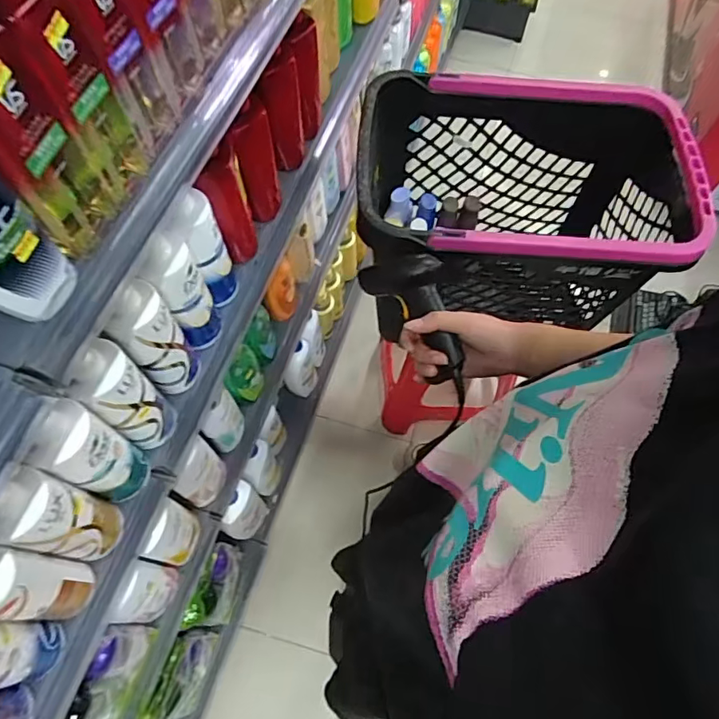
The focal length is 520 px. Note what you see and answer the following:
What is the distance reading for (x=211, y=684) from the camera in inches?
45.20

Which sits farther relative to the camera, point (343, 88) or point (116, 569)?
point (343, 88)

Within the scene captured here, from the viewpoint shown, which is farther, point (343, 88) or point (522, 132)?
point (343, 88)

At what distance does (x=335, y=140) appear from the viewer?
46.32 inches

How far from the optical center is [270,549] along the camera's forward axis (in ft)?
4.659

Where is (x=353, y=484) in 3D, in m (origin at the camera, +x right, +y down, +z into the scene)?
(-0.016, 0.359, 1.486)

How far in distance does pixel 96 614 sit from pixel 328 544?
2.705 feet

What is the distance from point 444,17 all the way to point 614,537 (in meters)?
2.156

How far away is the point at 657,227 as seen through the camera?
3.011 feet

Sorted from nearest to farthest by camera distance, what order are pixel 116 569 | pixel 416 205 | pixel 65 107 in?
pixel 65 107, pixel 116 569, pixel 416 205

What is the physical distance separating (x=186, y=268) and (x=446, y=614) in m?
0.534

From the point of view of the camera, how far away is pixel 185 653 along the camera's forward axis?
3.310 feet

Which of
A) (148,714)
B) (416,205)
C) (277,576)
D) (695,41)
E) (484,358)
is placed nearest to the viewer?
(484,358)

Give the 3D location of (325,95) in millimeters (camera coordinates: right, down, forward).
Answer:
(-68, -544, 1076)

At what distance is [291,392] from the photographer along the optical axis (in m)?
1.427

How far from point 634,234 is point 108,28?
3.062 feet

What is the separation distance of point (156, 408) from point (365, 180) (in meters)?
0.452

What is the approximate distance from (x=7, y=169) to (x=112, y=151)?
0.150 meters

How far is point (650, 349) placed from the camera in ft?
0.992

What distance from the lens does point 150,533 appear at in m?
0.781

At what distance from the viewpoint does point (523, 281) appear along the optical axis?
2.943ft

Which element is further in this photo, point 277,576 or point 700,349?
point 277,576

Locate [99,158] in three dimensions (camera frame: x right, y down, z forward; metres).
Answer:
(-0.232, -0.180, 0.473)
